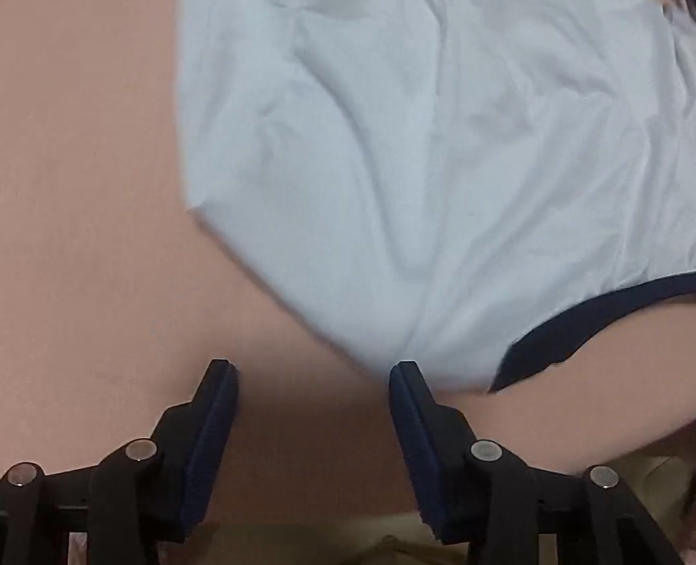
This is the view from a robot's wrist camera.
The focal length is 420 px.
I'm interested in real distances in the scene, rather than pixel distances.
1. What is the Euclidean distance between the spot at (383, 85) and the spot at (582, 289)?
108 millimetres.
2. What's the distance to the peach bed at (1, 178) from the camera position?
110 millimetres.
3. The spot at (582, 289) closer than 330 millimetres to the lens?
Yes.
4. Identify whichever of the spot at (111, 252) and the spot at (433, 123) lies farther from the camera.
The spot at (433, 123).
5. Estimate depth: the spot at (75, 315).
109 millimetres.
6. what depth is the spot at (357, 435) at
119 millimetres.
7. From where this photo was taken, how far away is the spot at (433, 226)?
136 millimetres.
